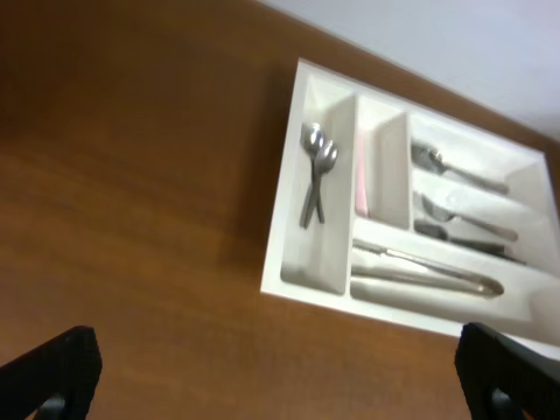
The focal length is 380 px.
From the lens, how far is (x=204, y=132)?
0.486m

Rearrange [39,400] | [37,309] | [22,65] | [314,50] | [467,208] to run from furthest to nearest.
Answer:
[314,50] > [467,208] > [22,65] > [37,309] > [39,400]

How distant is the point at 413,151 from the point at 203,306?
1.241 feet

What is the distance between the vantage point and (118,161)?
43.0cm

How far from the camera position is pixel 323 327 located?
0.424 metres

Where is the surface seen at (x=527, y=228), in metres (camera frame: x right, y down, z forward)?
(0.380, 0.028, 0.575)

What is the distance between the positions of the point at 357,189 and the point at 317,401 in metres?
0.269

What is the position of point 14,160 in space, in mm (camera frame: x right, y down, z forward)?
(-278, -52, 393)

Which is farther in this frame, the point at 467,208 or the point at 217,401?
the point at 467,208

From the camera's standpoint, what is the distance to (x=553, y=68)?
629 mm

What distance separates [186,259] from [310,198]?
176 mm

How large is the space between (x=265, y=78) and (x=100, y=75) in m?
0.223

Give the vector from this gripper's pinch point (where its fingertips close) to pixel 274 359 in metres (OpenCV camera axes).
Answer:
(-0.005, 0.121, 0.296)

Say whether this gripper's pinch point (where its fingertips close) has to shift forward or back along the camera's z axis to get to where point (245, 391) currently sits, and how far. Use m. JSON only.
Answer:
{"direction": "forward", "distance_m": 0.274}

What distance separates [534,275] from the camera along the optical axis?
501 mm

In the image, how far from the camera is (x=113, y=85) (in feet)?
1.549

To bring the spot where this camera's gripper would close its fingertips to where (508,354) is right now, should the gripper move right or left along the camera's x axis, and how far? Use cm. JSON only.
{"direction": "right", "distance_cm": 4.7}

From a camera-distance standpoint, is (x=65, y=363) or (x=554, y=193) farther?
(x=554, y=193)

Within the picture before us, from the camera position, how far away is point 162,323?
14.64 inches

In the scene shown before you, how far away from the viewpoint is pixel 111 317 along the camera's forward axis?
359 mm

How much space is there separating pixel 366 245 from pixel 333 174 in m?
0.104

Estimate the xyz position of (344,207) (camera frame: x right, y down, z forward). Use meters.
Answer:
(0.078, -0.003, 0.457)

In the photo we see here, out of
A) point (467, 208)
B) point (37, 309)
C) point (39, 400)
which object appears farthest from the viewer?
point (467, 208)

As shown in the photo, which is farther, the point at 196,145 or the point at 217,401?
the point at 196,145

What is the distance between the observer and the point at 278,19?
63.1 cm

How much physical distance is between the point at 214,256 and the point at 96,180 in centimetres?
15.3

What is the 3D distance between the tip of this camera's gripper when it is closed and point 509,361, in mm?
51
